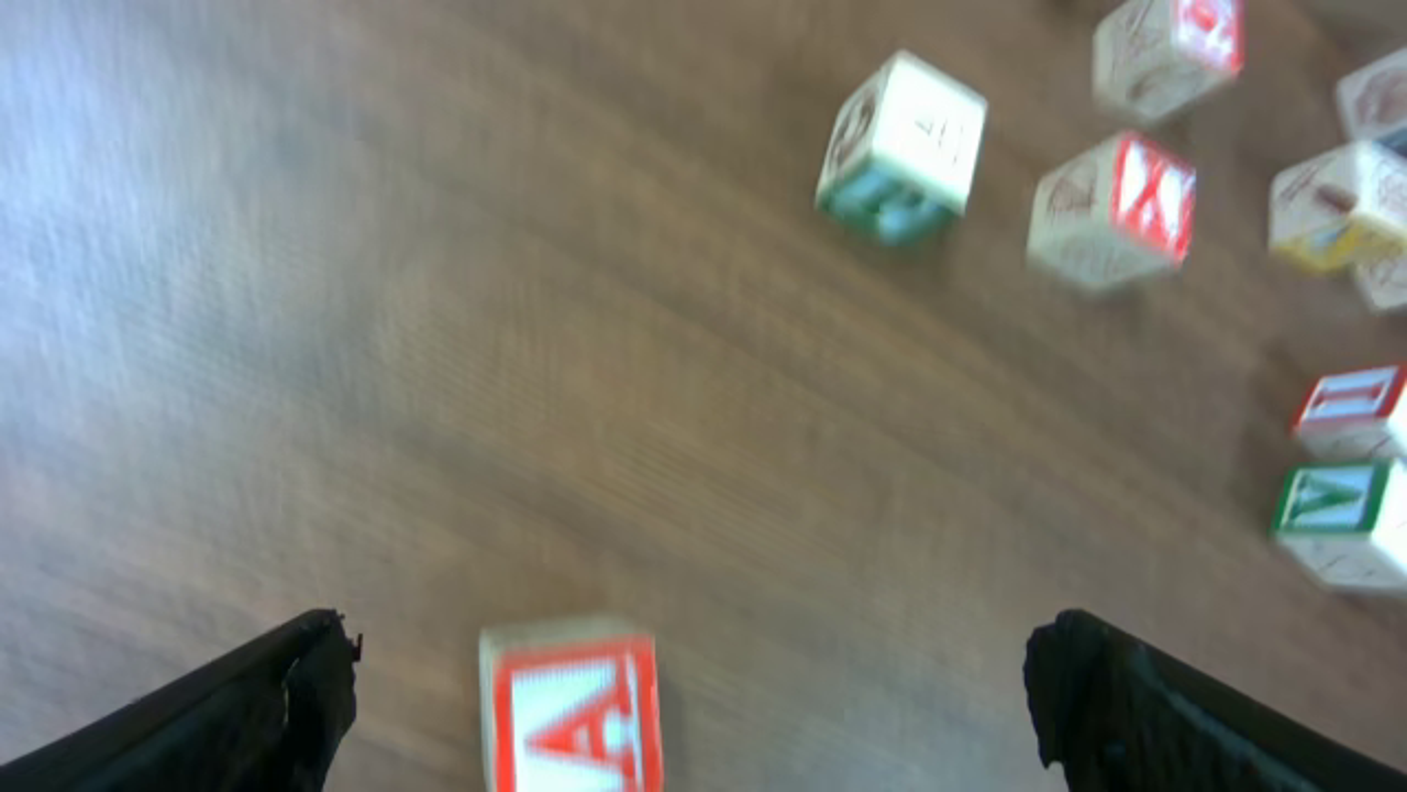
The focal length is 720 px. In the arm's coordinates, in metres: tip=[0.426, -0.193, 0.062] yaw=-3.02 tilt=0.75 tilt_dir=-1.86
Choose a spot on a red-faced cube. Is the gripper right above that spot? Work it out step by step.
Red-faced cube: at (568, 685)
Spot straight below the gripper: (592, 610)
Error right in the image ≈ -0.010 m
Error up in the image ≈ -0.011 m
Image right, in the arm's axes = (cos(yaw), sin(yaw)) = (cos(-3.02), sin(-3.02)) = (-0.993, -0.121)
Image up, in the arm's axes = (-sin(yaw), cos(yaw)) = (0.121, -0.993)
Move = error right × image right + error up × image up = -0.010 × (-0.993, -0.121) + (-0.011) × (0.121, -0.993) = (0.009, 0.012) m
New position = tip + move = (0.426, -0.193) + (0.009, 0.012) = (0.435, -0.181) m
Distance to move = √(0.009² + 0.012²) = 0.015 m
Lined up (within 0.02 m)? 0.015 < 0.02, so yes
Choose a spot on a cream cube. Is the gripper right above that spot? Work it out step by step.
Cream cube: at (1166, 40)
Spot straight below the gripper: (592, 610)
Error right in the image ≈ 0.169 m
Error up in the image ≈ 0.175 m
Image right, in the arm's axes = (cos(yaw), sin(yaw)) = (cos(-3.02), sin(-3.02)) = (-0.993, -0.121)
Image up, in the arm's axes = (-sin(yaw), cos(yaw)) = (0.121, -0.993)
Move = error right × image right + error up × image up = 0.169 × (-0.993, -0.121) + 0.175 × (0.121, -0.993) = (-0.147, -0.194) m
New position = tip + move = (0.426, -0.193) + (-0.147, -0.194) = (0.279, -0.387) m
Distance to move = √((-0.147)² + (-0.194)²) = 0.243 m
Lined up (within 0.02 m)? 0.243 ≥ 0.02, so no
